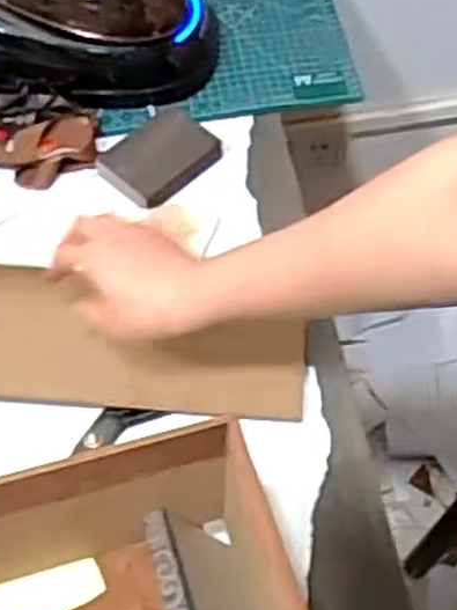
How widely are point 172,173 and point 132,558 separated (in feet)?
1.321

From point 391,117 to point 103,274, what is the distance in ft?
2.795

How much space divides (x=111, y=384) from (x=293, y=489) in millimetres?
169

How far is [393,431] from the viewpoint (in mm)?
1515

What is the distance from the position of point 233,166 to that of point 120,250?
11.59 inches

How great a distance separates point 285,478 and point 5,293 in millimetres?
292

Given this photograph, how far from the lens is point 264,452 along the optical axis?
0.727 meters

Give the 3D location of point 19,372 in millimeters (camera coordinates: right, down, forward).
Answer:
(-172, 56, 762)

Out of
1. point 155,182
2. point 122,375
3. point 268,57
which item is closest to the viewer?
point 122,375

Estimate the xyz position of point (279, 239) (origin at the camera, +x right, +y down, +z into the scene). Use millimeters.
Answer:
(31, -40, 566)

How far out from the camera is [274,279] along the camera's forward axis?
567 millimetres

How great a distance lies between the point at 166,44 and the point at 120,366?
341 millimetres

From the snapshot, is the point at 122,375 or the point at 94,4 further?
the point at 94,4

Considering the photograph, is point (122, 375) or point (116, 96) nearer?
point (122, 375)

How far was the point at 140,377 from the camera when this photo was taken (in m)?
0.748

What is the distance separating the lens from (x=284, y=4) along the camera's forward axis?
3.341 feet

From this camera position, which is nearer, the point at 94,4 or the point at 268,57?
the point at 94,4

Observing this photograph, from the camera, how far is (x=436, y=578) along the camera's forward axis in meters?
1.353

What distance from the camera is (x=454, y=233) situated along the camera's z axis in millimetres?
472

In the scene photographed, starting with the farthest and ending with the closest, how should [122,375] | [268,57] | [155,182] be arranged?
[268,57] > [155,182] > [122,375]

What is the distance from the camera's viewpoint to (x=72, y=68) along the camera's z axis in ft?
3.007

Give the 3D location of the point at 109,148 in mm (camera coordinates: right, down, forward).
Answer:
(-116, -151, 910)

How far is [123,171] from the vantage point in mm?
870
